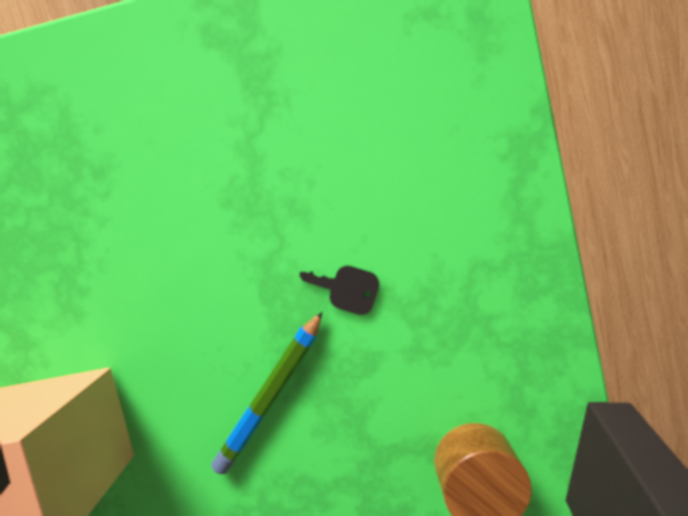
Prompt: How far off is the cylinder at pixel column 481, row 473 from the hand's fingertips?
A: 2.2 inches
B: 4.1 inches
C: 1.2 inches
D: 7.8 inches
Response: D

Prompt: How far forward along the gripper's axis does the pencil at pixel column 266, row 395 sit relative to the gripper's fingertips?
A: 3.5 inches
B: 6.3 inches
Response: B

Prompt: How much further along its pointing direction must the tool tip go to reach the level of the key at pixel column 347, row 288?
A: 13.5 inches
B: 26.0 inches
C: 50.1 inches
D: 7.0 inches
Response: D

